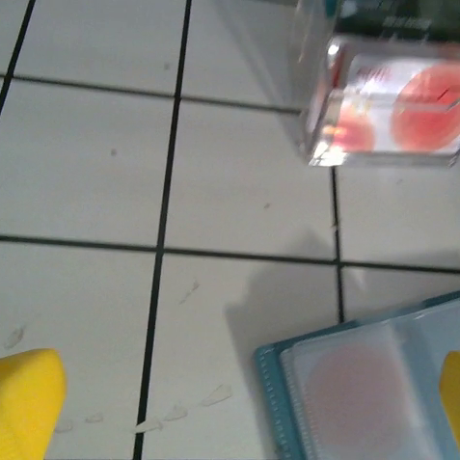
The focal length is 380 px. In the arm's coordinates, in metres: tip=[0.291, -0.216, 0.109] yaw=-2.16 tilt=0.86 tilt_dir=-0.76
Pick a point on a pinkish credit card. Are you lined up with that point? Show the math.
Pinkish credit card: pixel (354, 388)
Where the gripper would land if lowered vertically: (209, 375)
Gap right in the picture ≈ 0.072 m
Gap up in the picture ≈ -0.006 m
Picture right, in the arm's axes = (cos(yaw), sin(yaw)) = (cos(-2.16), sin(-2.16)) = (-0.556, -0.831)
Picture up, in the arm's axes = (-sin(yaw), cos(yaw)) = (0.831, -0.556)
Move = gap right · picture right + gap up · picture up = 0.072 · (-0.556, -0.831) + (-0.006) · (0.831, -0.556) = (-0.045, -0.056) m
Target = tip + move = (0.291, -0.216) + (-0.045, -0.056) = (0.246, -0.272) m
Length of the move = √((-0.045)² + (-0.056)²) = 0.072 m
Lined up (within 0.02 m)? 0.072 ≥ 0.02, so no
